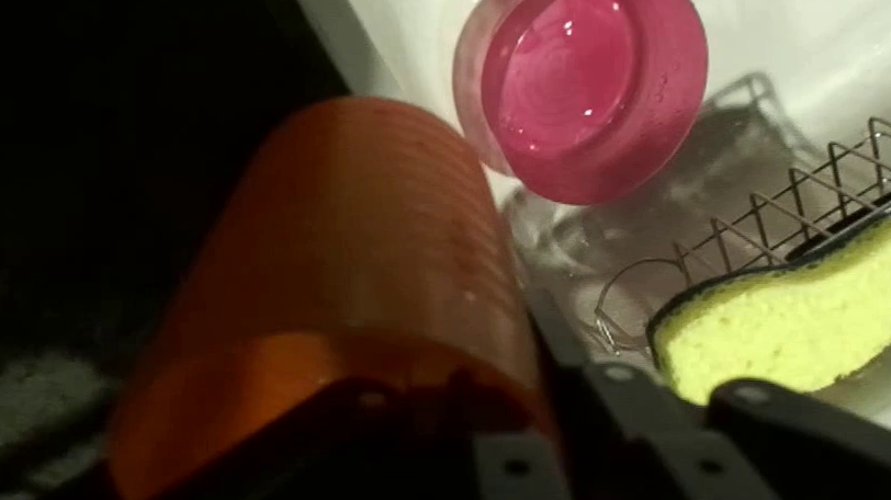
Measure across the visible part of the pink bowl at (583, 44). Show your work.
True size ~ 13.2 cm
Edges: (456, 57), (700, 106)
Size in pixels = sqrt((700 - 456)**2 + (106 - 57)**2) = 249 px
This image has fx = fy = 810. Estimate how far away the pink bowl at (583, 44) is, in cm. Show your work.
Distance = focal length * true size / size in pixels = 810 * 13.2 / 249 = 42.9 cm
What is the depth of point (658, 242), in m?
0.487
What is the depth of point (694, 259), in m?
0.461
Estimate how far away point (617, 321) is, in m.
0.450
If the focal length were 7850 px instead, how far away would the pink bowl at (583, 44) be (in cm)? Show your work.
Distance = focal length * true size / size in pixels = 7850 * 13.2 / 249 = 416.1 cm
